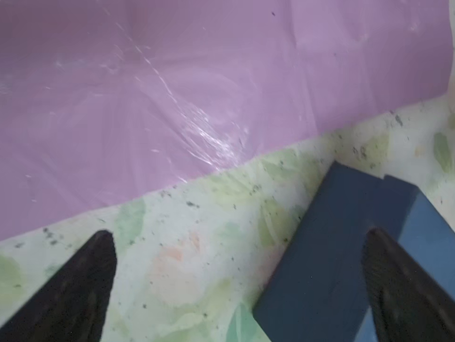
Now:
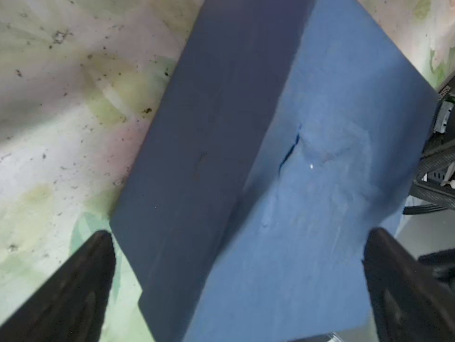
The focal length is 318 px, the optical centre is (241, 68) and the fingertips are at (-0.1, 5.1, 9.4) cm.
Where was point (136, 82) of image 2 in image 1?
[283, 220]
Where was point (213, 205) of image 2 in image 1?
[346, 322]
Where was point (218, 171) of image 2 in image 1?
[347, 300]
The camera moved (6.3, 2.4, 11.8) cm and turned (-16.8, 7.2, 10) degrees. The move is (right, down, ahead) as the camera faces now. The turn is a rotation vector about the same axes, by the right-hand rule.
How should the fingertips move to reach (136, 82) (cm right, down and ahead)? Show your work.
In image 1: (283, 220)
Lens distortion: small
Corrected for the turn = (283, 220) rotated by (16.8, -7.2, -10) degrees = (256, 111)
Parallax in x = 256 − 136 = 120 px
Pixels from centre = 256 − 241 = 15 px
Depth = (focal length × move right − pixels from centre × move ahead) ÷ parallax = (318 × 6.3 − 15 × 11.8) ÷ 120 = (2003.4 − 177) ÷ 120 = 1826.4 ÷ 120 = 15.2 cm
Right of the camera = (x − centre x) × depth ÷ focal length = (136 − 241) × 15.2 ÷ 318 = -5.0 cm
Down from the camera = (y − centre y) × depth ÷ focal length = (82 − 68) × 15.2 ÷ 318 = 0.7 cm
Offset = (right, down, depth) − fingertips = (-5.0, 0.7, 15.2) − (-0.1, 5.1, 9.4) = (-4.9, -4.4, 5.8) cm
If I closed now, would that point be between the fingertips? no
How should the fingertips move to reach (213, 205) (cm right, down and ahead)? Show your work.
In image 1: (346, 322)
Lens distortion: small
Corrected for the turn = (346, 322) rotated by (16.8, -7.2, -10) degrees = (318, 176)
Parallax in x = 318 − 213 = 105 px
Pixels from centre = 318 − 241 = 77 px
Depth = (focal length × move right − pixels from centre × move ahead) ÷ parallax = (318 × 6.3 − 77 × 11.8) ÷ 105 = (2003.4 − 908.6) ÷ 105 = 1094.8 ÷ 105 = 10.4 cm
Right of the camera ≈ -0.9 cm
Down from the camera ≈ 4.2 cm
Offset = (right, down, depth) − fingertips = (-0.9, 4.2, 10.4) − (-0.1, 5.1, 9.4) = (-0.8, -0.9, 1.0) cm
If I closed now, would that point be between the fingertips? maybe
